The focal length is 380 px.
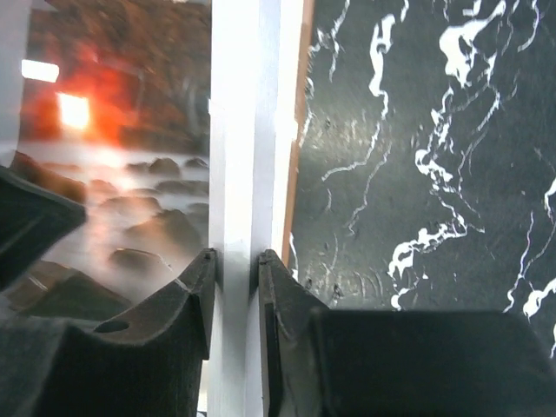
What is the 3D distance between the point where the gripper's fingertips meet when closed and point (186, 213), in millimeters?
131

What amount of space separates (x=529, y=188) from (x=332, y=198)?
141mm

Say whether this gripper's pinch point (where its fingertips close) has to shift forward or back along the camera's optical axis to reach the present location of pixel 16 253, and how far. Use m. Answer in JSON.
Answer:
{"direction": "forward", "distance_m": 0.047}

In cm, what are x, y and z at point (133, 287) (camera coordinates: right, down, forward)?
(-10.9, 5.9, 27.6)

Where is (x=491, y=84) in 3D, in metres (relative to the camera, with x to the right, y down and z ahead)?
(0.146, -0.085, 0.266)

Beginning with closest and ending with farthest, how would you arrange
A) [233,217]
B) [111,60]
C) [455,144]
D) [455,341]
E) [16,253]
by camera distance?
[455,341] → [233,217] → [16,253] → [111,60] → [455,144]

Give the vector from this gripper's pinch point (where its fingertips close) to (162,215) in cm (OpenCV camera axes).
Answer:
(-6.7, -1.4, 12.0)

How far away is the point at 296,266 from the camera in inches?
11.05

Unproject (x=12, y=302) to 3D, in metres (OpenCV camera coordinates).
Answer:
(-0.204, 0.072, 0.274)

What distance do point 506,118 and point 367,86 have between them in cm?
10.0

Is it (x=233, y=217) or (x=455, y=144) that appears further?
(x=455, y=144)

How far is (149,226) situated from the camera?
0.269m

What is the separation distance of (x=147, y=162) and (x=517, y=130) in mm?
261

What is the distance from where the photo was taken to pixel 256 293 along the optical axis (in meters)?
0.095

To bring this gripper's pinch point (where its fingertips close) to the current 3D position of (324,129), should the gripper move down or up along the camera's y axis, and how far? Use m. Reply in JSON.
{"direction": "up", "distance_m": 0.075}

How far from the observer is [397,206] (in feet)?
0.907

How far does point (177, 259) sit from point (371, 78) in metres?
0.187

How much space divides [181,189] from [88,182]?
0.221ft

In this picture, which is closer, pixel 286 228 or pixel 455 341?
pixel 455 341

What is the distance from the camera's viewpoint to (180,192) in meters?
0.266

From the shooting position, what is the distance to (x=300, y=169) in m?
0.270

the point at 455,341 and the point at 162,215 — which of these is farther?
the point at 162,215

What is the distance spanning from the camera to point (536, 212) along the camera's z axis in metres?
0.280

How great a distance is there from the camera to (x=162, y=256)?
0.273 meters

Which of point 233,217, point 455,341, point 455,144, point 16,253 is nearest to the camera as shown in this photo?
point 455,341

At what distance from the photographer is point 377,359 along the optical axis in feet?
0.104

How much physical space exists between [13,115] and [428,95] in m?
0.291
